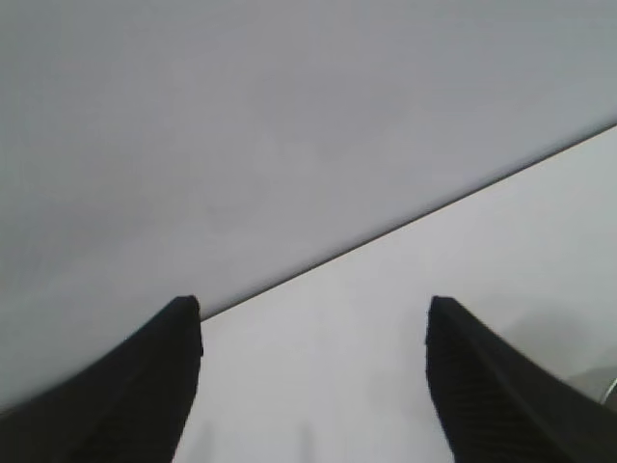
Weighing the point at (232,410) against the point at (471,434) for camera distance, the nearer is the point at (471,434).
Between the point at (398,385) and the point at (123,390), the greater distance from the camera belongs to the point at (398,385).
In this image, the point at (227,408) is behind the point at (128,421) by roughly 329 mm.
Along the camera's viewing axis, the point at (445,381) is 109 mm out.
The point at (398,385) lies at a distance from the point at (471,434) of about 336 mm.
